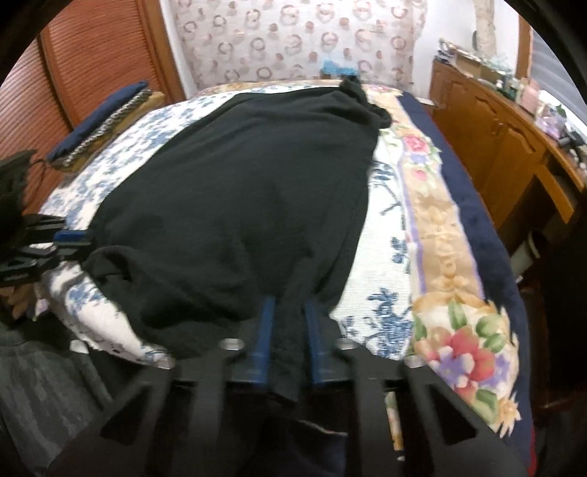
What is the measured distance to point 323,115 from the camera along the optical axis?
19.9 cm

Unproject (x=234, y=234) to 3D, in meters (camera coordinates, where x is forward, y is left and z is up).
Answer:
(0.139, 0.033, 0.006)

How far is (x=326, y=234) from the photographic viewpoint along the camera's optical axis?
0.463 ft

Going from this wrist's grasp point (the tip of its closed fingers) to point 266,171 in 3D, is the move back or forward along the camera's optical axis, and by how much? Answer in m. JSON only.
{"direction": "forward", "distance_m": 0.035}

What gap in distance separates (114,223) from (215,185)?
4.14 inches

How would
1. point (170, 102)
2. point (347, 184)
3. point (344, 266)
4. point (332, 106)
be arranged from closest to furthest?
point (344, 266), point (347, 184), point (332, 106), point (170, 102)

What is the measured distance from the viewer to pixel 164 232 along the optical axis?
0.140 metres

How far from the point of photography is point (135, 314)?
11.5cm

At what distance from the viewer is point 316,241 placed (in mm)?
138

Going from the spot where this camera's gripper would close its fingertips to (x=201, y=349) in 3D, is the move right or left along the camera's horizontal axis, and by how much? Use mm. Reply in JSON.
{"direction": "left", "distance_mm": 48}

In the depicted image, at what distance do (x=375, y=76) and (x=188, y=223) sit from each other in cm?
216.6

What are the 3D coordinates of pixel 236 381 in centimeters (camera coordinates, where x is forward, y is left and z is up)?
(6.2, 1.7, -4.4)

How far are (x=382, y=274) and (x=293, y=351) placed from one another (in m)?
0.074

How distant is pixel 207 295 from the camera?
11.9 cm

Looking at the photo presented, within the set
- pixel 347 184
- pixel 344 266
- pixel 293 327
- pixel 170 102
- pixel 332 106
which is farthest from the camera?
pixel 170 102

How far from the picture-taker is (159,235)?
0.140m

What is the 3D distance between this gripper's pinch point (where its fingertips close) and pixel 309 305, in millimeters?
27

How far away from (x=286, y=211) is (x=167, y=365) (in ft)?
0.368

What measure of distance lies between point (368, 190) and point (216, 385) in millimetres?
168

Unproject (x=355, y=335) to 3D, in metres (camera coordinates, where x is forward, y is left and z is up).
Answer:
(0.115, -0.038, -0.051)

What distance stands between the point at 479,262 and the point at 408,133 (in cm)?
58.1

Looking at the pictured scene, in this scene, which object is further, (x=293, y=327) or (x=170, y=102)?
(x=170, y=102)

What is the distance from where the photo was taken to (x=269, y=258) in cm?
13.5

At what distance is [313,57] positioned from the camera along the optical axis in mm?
1484

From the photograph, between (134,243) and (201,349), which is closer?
(201,349)

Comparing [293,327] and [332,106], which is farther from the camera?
[332,106]

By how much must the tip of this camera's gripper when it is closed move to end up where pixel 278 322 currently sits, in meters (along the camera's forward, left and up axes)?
(-0.020, 0.006, -0.003)
